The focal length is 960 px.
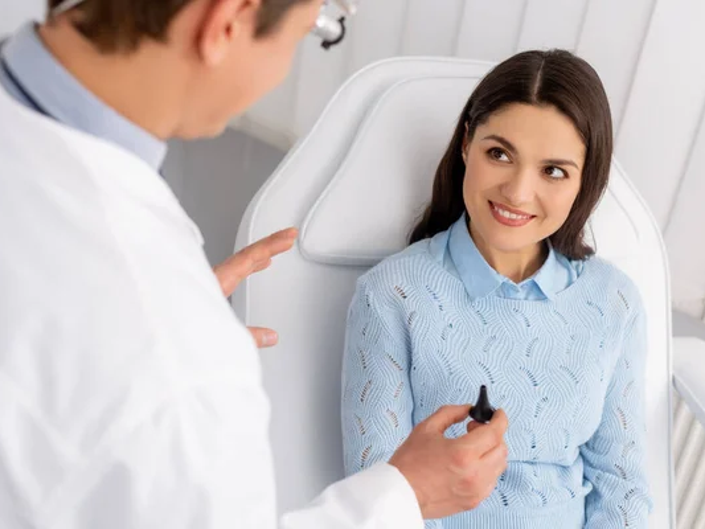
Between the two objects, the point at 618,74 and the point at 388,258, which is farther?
the point at 618,74

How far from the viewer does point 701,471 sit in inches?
70.3

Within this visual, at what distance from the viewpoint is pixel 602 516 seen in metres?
1.33

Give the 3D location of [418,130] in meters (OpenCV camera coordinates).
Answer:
(0.10, -0.20, 1.46)

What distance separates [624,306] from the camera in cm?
138

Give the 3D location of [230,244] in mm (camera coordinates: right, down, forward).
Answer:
(-301, -51, 2380)

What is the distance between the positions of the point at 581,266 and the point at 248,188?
41.4 inches

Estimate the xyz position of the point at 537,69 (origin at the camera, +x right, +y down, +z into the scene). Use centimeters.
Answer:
(24, -26, 127)

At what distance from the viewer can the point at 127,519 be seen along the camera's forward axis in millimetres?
658

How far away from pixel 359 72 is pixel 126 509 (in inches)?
38.0

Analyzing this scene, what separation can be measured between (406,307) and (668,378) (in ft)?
1.61

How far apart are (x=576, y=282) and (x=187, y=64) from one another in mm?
837

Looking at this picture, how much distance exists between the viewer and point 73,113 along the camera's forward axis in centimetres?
68

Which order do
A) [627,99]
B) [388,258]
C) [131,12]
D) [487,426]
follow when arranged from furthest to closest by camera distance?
1. [627,99]
2. [388,258]
3. [487,426]
4. [131,12]

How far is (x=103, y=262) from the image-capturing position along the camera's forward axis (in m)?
0.63

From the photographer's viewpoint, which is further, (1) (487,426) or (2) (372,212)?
(2) (372,212)

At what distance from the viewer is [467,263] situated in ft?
4.29

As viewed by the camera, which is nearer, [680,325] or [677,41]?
[677,41]

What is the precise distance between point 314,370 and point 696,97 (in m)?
0.76

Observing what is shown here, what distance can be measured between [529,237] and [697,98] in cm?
46

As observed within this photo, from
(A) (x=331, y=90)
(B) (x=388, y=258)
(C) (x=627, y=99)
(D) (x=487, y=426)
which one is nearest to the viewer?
(D) (x=487, y=426)

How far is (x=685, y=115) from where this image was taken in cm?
155

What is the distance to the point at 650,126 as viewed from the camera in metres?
1.59
